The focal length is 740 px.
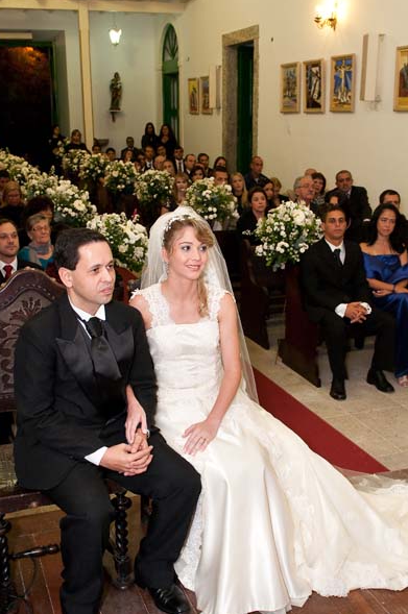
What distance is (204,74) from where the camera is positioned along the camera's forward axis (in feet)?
52.5

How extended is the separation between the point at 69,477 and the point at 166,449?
17.4 inches

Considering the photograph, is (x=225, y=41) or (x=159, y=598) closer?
(x=159, y=598)

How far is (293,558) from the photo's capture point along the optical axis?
3.19 metres

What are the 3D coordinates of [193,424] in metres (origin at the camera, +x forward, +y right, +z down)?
(3.31, -0.05, 0.53)

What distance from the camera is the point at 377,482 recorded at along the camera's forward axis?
4152 mm

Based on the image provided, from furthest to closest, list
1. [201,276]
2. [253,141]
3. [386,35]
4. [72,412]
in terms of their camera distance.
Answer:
[253,141] > [386,35] > [201,276] > [72,412]

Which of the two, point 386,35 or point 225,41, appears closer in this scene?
point 386,35

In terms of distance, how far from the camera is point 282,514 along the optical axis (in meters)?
3.12

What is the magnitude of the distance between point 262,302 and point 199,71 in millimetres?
10613

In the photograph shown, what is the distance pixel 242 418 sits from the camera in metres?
3.44

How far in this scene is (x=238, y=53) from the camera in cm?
1464

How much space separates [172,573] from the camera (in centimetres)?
312

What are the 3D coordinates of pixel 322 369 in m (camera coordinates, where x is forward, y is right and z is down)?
(6.42, 1.04, 0.55)

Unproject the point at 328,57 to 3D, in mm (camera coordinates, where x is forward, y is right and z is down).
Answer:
(10691, 1794, -3602)

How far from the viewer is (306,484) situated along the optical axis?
3.39 meters

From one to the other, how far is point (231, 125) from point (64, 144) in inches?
170

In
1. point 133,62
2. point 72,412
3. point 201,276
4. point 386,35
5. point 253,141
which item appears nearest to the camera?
point 72,412

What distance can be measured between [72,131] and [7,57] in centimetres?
394

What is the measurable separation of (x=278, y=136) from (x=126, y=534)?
10354mm

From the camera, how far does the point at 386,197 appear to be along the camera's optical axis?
8074 millimetres

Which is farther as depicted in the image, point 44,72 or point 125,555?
point 44,72

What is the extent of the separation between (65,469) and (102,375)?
40 cm
